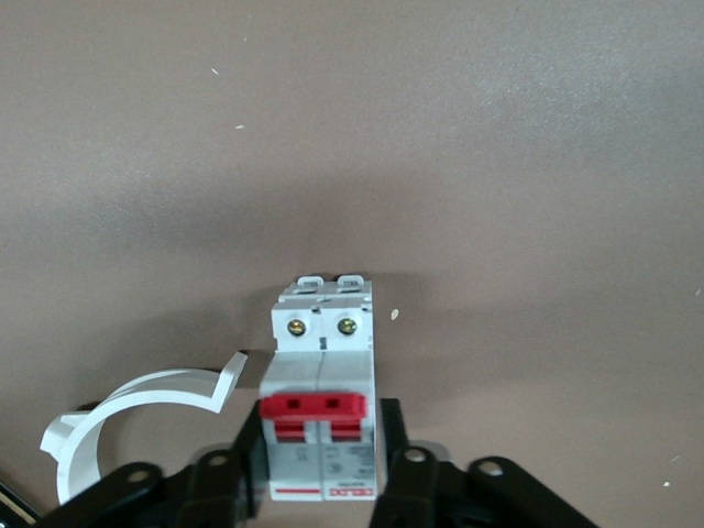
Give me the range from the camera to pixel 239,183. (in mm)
181 mm

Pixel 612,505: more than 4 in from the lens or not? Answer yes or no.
Yes

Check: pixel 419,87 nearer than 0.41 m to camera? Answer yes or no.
Yes

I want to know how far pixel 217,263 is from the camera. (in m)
0.190 m

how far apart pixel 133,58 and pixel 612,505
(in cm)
29.9 cm

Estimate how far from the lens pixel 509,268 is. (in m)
0.183 m

